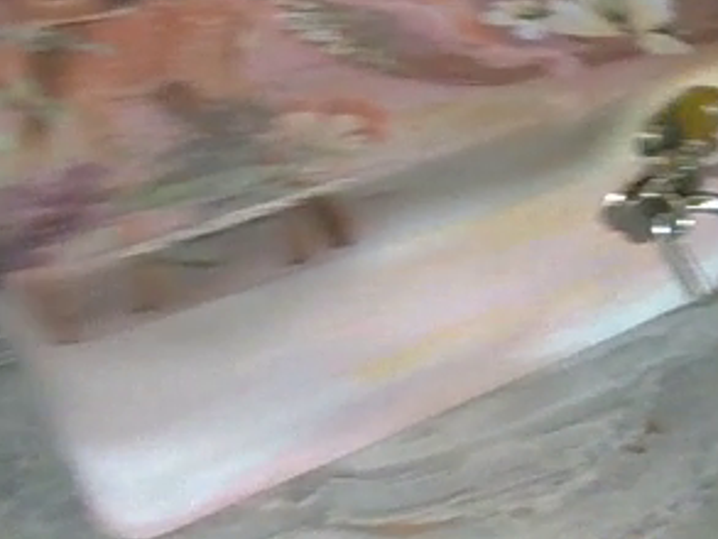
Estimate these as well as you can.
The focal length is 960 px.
Operator: Checking: how far is the spot at pixel (234,429) from my camera right now? Reply in plain English.
Robot: About 18.2 cm.
Operator: is the spot at pixel (148,449) further away than 8 cm from cam
Return a boolean.
Robot: true
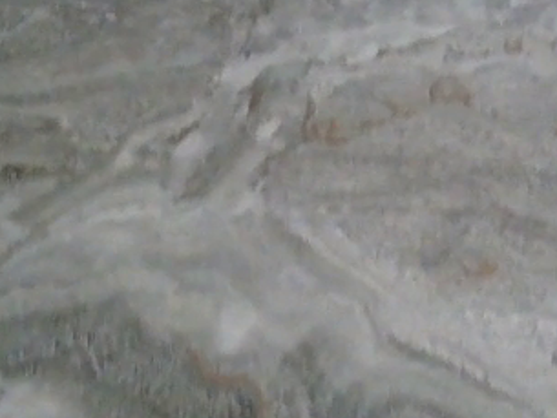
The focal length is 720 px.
Operator: Checking: how far is the spot at pixel (521,26) from my camera right now? Reply in plain English.
Robot: About 25.4 cm.
Operator: is the spot at pixel (108,95) further away than 10 cm from cam
Return a boolean.
Robot: true
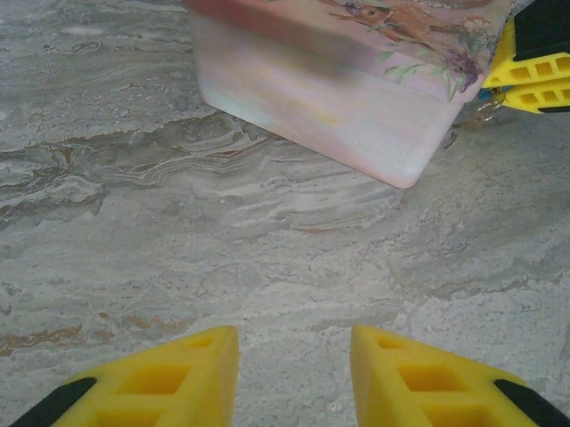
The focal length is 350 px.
Operator: Checking: how far is the spot at pixel (68,26) from my camera right now? Reply in plain English.
Robot: About 30.5 cm.
Operator: is the spot at pixel (519,150) further away than 12 cm from cam
Return a boolean.
Robot: true
